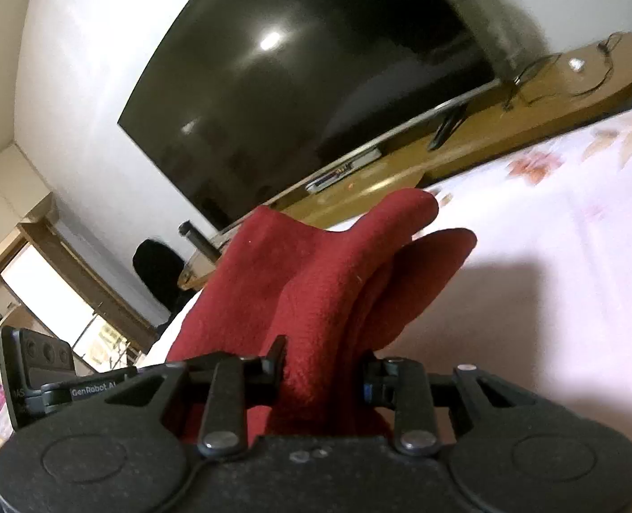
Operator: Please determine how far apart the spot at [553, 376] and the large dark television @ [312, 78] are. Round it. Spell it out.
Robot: eighty-six centimetres
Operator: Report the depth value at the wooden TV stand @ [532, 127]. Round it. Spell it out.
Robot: fifty-three centimetres
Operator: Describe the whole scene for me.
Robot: A black gripper holds a folded piece of red fabric above a pale, floral-patterned sheet. Behind it, a large dark screen stands on a wooden surface with some cables at one end. A bright doorway or window is visible on the left, and the whole view is tilted.
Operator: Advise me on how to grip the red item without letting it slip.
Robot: Pinch several folds firmly together.
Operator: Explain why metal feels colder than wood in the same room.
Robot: Metal conducts heat away from your skin faster than wood does.
